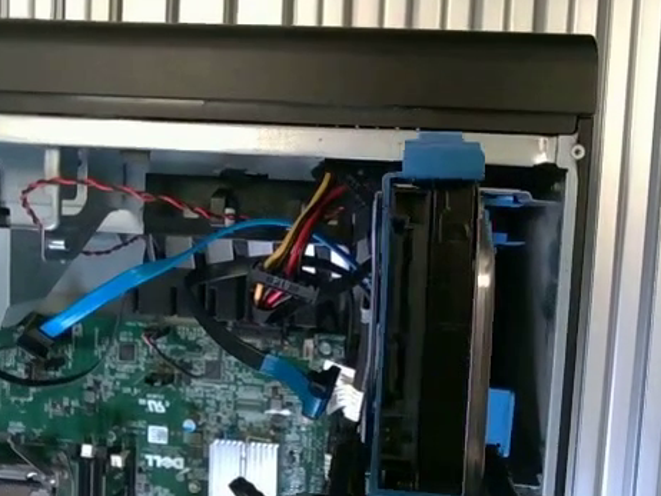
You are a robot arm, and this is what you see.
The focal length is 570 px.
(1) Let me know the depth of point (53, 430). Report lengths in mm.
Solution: 390
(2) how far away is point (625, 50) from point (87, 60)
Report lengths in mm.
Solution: 313
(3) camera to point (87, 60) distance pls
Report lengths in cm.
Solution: 21.4
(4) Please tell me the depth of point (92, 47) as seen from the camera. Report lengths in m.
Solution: 0.214
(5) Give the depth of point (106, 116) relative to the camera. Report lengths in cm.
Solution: 21.3
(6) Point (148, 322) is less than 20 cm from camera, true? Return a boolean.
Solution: False
